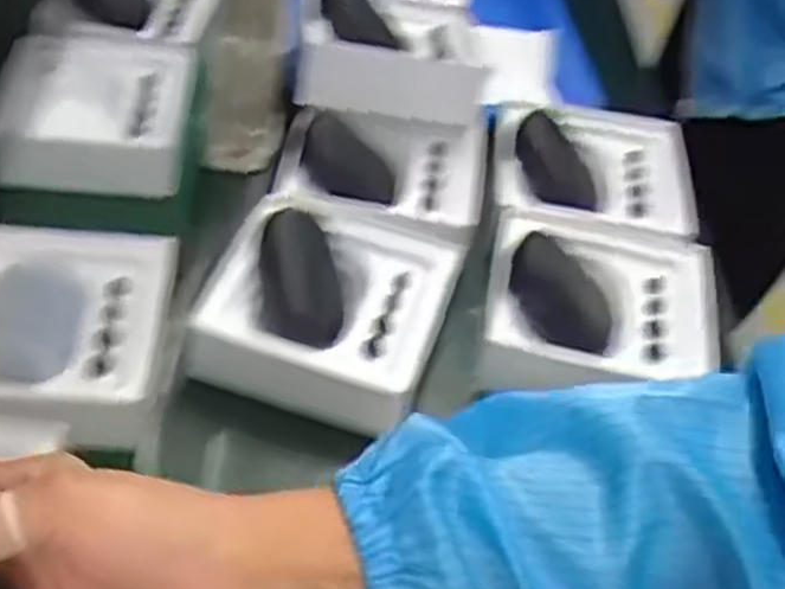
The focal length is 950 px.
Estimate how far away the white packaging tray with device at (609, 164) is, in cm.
71.6
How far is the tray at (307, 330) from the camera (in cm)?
60.4
